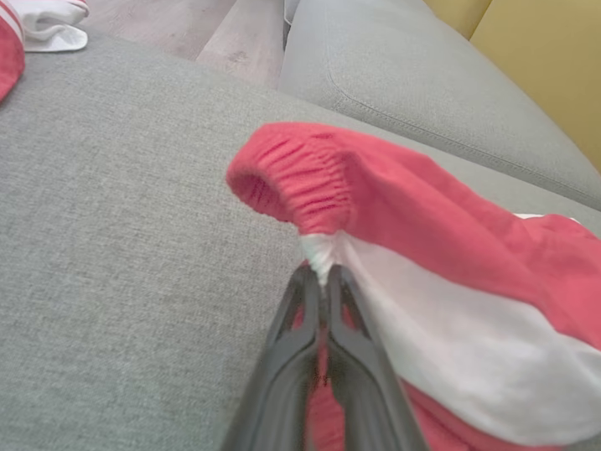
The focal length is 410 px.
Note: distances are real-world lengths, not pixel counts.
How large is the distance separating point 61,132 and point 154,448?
158 mm

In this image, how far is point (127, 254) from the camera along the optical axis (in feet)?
0.529

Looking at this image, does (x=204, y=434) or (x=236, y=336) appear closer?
(x=204, y=434)

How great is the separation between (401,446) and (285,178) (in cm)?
6.7

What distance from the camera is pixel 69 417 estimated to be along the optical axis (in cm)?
11.5

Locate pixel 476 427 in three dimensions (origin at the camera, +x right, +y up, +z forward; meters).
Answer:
(0.046, -0.053, 0.103)

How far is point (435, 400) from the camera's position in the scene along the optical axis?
10.4 centimetres

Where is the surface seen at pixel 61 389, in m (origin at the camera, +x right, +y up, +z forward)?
(-0.070, -0.048, 0.120)

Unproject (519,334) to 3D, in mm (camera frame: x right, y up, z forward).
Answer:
(60, -30, 108)

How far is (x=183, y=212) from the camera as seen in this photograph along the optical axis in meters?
0.188

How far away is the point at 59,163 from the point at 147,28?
1.388 metres

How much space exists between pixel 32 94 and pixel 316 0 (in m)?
1.002

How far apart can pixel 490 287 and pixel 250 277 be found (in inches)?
3.82

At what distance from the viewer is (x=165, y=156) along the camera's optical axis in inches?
8.51

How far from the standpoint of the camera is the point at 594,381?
117 mm

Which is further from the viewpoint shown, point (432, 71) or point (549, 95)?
point (549, 95)

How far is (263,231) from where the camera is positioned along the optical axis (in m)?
0.196

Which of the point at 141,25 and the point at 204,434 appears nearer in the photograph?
the point at 204,434

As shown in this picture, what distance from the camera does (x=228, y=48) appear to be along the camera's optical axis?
1485 mm

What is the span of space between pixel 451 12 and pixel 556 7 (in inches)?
25.41

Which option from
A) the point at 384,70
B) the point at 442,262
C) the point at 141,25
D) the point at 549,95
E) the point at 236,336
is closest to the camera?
the point at 442,262

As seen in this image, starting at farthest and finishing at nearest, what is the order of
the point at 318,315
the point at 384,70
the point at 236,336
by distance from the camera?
the point at 384,70, the point at 236,336, the point at 318,315

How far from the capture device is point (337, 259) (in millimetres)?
105
